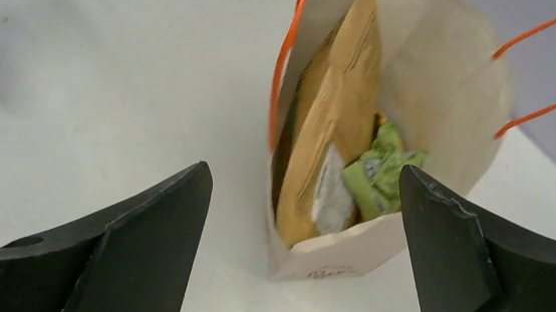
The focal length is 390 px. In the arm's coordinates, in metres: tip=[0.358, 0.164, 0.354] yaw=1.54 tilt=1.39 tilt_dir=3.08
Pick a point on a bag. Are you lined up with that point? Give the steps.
Bag: at (447, 94)
Where the gripper would land if lowered straight down: (280, 233)
Offset right in the picture: about 0.150 m
Offset up in the picture: about 0.145 m
Picture right, in the arm's axes = (cos(yaw), sin(yaw)) = (cos(1.54), sin(1.54)) = (0.031, 1.000)
Picture up, in the arm's axes = (-sin(yaw), cos(yaw)) = (-1.000, 0.031)
Move = offset right * picture right + offset up * picture up = 0.150 * (0.031, 1.000) + 0.145 * (-1.000, 0.031) = (-0.140, 0.154) m
Goal = tip + move = (0.358, 0.164) + (-0.140, 0.154) = (0.218, 0.318) m
Length of the move = sqrt((-0.140)^2 + 0.154^2) = 0.208 m
Lined up (within 0.02 m)? 0.208 >= 0.02, so no
